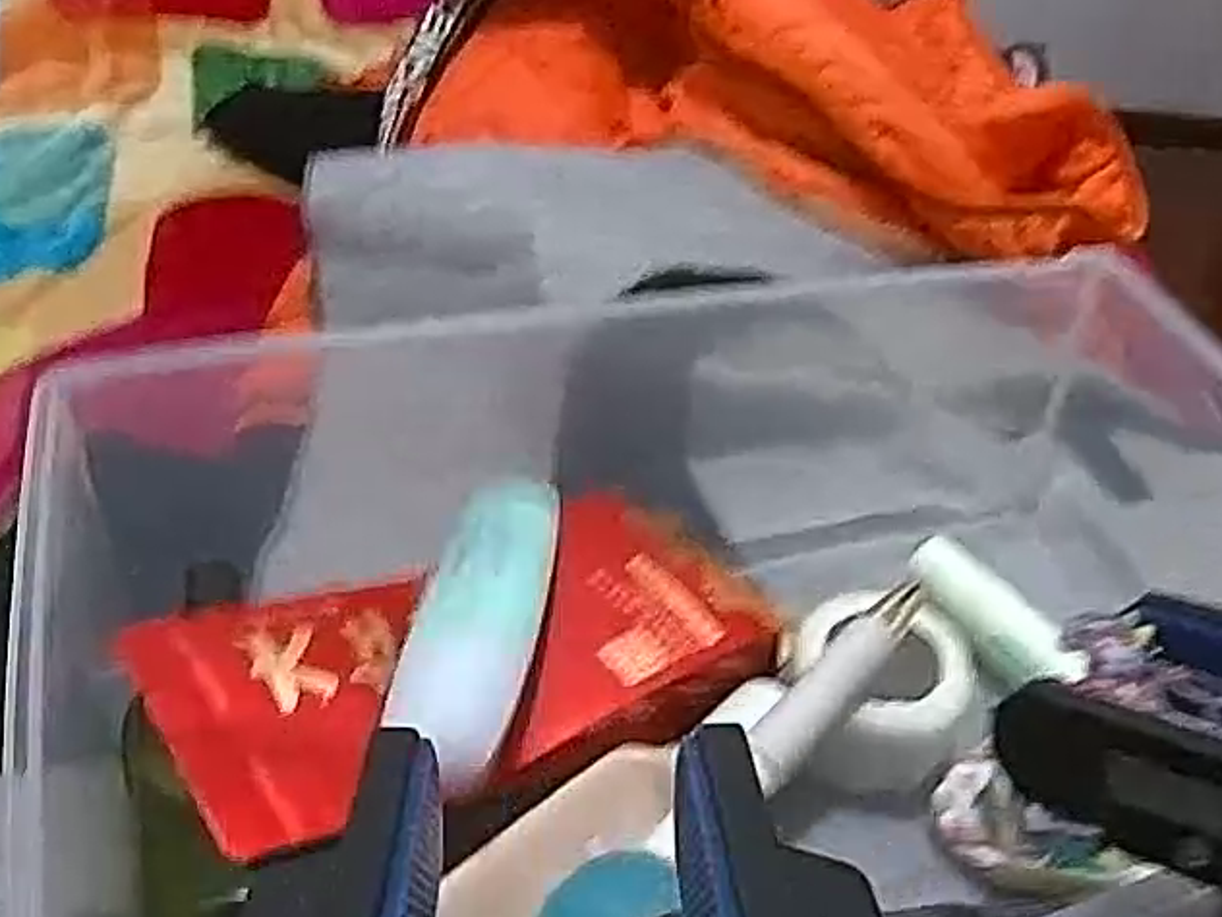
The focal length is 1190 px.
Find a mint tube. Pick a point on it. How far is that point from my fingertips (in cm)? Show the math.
Where the fingertips would meet: pixel (561, 772), depth ≈ 13.1 cm
Mint tube: pixel (478, 621), depth ≈ 21.5 cm
Ahead = object depth - fingertip depth = 21.5 - 13.1 = 8.4 cm
Right of the fingertips ≈ -1.5 cm
Down from the fingertips ≈ -0.6 cm
Total distance = √(ahead² + right² + down²) = √(8.4² + (-1.5)² + (-0.6)²) = 8.6 cm
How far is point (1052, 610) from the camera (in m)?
0.285
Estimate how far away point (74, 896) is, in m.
0.146
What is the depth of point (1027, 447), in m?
0.308
